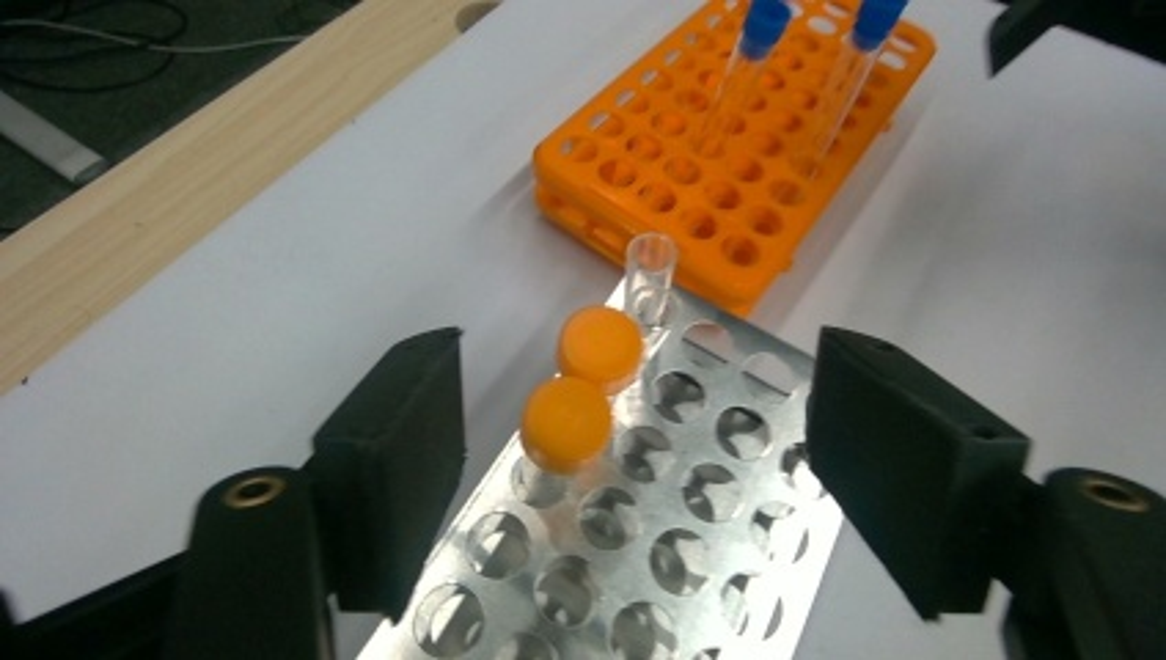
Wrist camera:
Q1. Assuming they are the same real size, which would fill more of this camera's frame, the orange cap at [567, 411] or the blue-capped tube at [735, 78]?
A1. The orange cap.

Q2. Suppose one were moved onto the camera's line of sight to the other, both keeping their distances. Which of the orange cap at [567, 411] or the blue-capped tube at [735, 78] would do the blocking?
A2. The orange cap.

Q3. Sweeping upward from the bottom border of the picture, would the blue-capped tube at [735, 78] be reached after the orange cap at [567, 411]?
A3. Yes.

